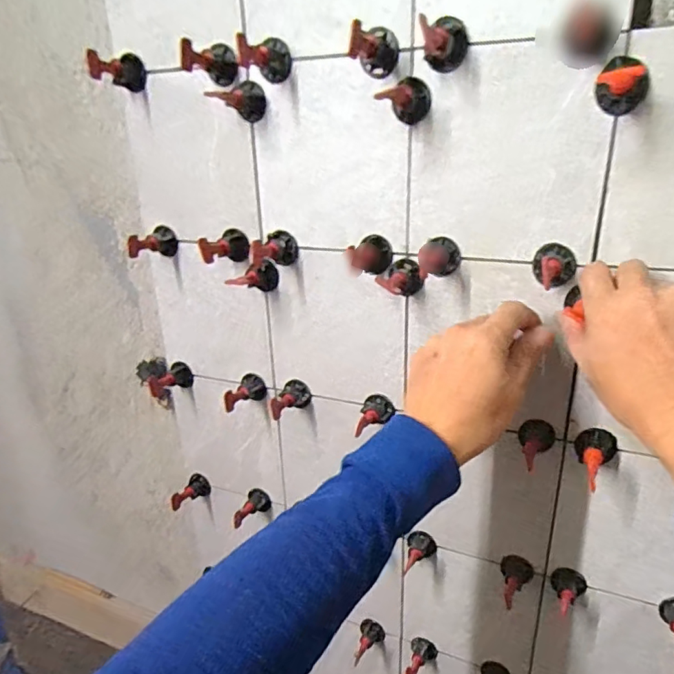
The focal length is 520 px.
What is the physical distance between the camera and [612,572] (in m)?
0.43

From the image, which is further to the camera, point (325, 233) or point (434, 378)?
point (325, 233)

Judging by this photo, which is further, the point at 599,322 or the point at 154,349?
the point at 154,349

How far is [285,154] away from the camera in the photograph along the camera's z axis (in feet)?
1.60

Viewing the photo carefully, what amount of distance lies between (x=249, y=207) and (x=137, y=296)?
0.22m

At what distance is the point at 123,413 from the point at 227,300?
28.3 centimetres

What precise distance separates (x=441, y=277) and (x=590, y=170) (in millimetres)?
135

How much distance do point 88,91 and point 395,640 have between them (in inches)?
27.39

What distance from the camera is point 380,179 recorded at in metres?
0.45

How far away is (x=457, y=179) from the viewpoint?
0.42m

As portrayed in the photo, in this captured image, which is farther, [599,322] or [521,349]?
[521,349]

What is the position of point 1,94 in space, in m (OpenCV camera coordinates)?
(-0.376, -0.269, 0.669)

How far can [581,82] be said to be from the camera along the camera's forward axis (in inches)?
14.25

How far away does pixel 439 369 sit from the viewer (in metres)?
0.35

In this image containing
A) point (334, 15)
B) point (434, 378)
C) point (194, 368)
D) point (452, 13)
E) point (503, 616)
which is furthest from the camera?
point (194, 368)

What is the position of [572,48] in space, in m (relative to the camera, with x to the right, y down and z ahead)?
(0.161, -0.192, 0.361)

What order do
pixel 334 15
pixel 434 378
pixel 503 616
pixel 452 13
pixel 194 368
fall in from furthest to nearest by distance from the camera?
pixel 194 368 → pixel 503 616 → pixel 334 15 → pixel 452 13 → pixel 434 378

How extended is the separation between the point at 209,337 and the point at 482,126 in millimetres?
352

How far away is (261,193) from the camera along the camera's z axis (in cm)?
50.7

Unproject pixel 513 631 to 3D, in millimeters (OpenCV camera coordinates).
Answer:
(188, 313, 499)

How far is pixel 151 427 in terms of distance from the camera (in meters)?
0.71

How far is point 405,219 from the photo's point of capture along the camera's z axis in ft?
1.47

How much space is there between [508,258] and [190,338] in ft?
1.20
